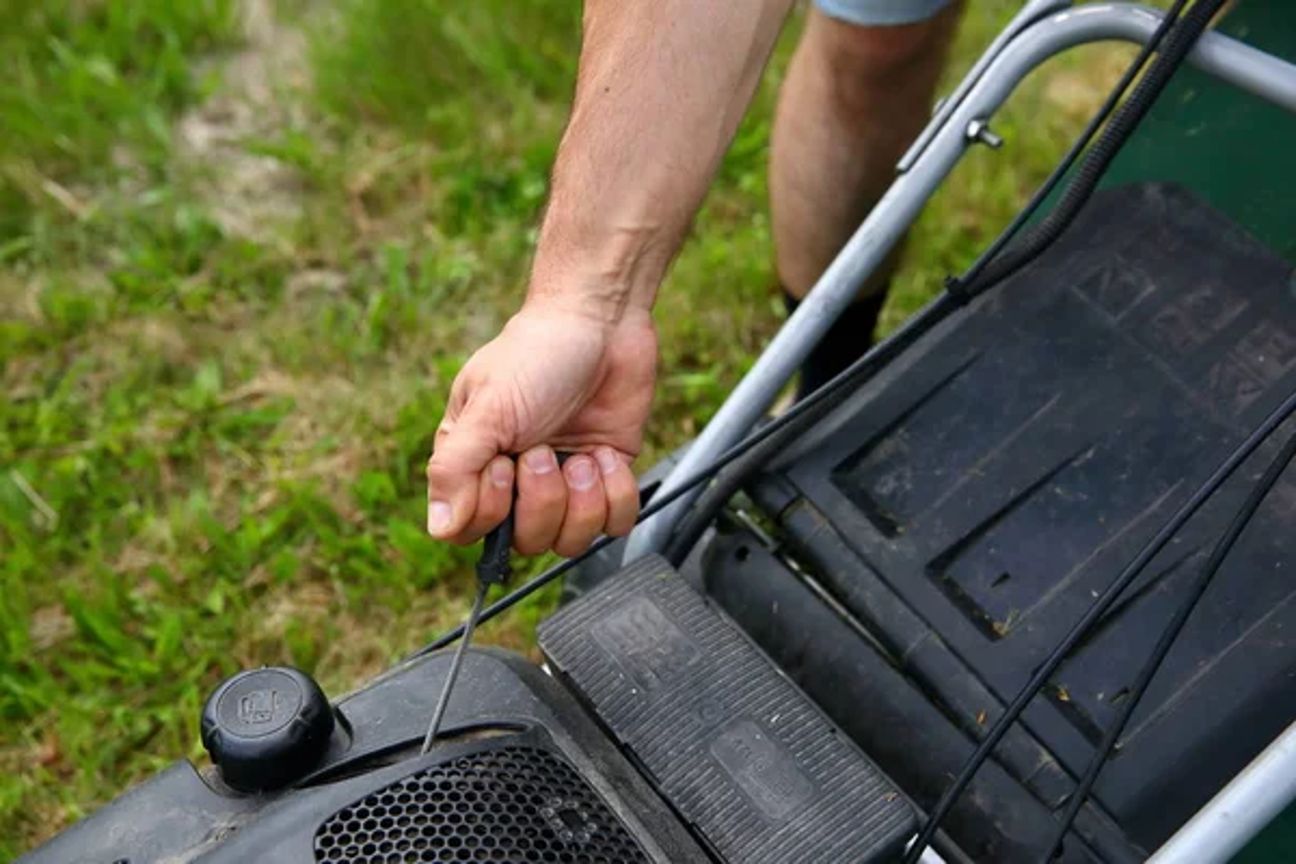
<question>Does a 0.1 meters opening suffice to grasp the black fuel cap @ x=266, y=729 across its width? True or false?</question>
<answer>True.</answer>
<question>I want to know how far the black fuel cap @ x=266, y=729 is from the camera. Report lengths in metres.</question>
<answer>0.986</answer>
